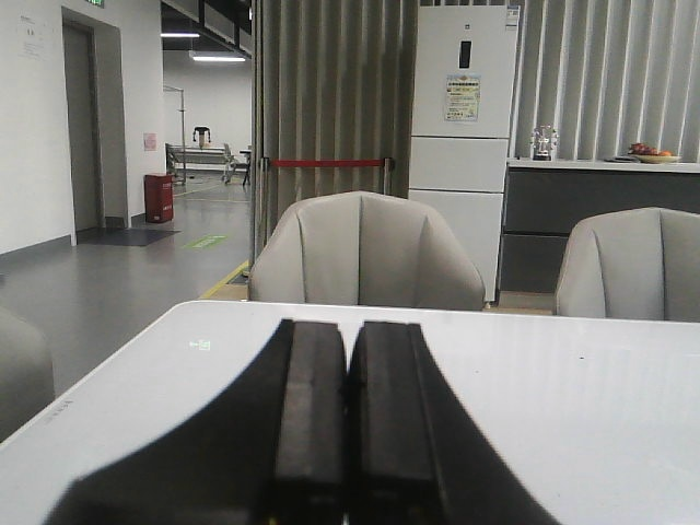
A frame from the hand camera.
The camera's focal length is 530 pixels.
- Could you estimate how far the spot at pixel (x=480, y=338) is from the camera?
- 31.1 in.
- Could you estimate how far the spot at pixel (x=299, y=378) is from the camera?
- 3.6 in.
- Could you estimate how far the spot at pixel (x=203, y=440) is from the camera?
- 2.9 in.
- Could you estimate how far the spot at pixel (x=572, y=318) is from the camera?
- 35.0 in.
- Could you estimate how far the spot at pixel (x=165, y=383) is from the camera?
- 24.7 in.
